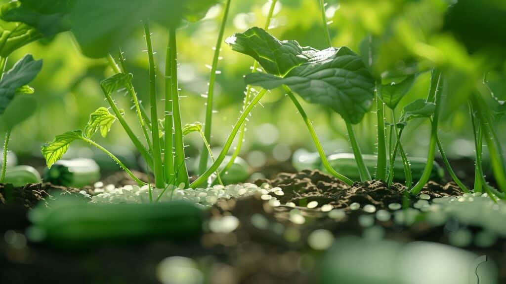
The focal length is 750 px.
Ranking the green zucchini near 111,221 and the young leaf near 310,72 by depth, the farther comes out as the young leaf.
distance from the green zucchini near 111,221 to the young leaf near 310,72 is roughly 30.0 centimetres
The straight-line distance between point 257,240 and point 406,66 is 24.9 centimetres.
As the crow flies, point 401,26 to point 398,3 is 2.4 centimetres.
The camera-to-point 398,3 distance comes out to 74.2 centimetres.
